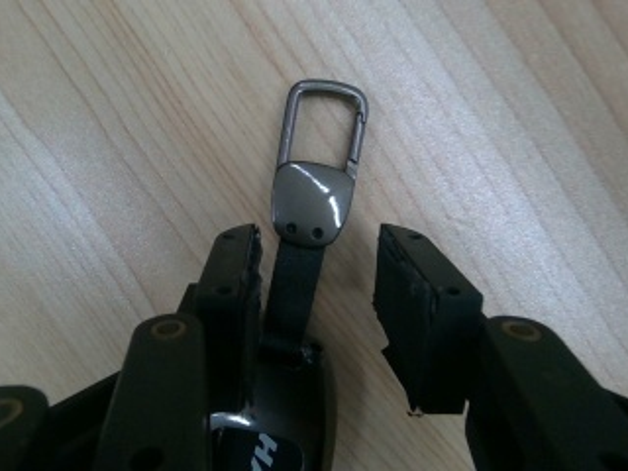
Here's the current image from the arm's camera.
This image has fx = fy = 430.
How wide is the small grey metal carabiner clip at (313, 187) where the fingers would close on it? -> 2.1 cm.
Tell me the actual length of the small grey metal carabiner clip at (313, 187). -> 4.2 cm.
